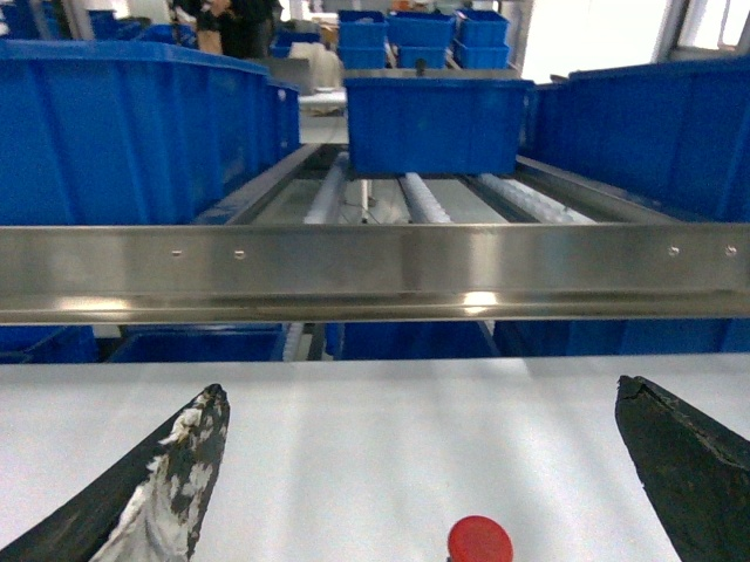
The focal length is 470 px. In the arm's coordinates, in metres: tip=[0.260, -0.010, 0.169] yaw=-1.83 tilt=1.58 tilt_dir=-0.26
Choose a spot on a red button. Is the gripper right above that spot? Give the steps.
Red button: at (477, 539)
Where the gripper would land: below the image
Offset right in the image ≈ 0.041 m
Offset up in the image ≈ 0.075 m
Image right, in the arm's axes = (cos(yaw), sin(yaw)) = (cos(-1.83), sin(-1.83)) = (-0.256, -0.967)
Image up, in the arm's axes = (-sin(yaw), cos(yaw)) = (0.967, -0.256)
Move = offset right × image right + offset up × image up = 0.041 × (-0.256, -0.967) + 0.075 × (0.967, -0.256) = (0.062, -0.059) m
Goal = tip + move = (0.260, -0.010) + (0.062, -0.059) = (0.322, -0.069) m
Distance to move = √(0.062² + (-0.059)²) = 0.086 m
Lined up (within 0.02 m)? 0.086 ≥ 0.02, so no
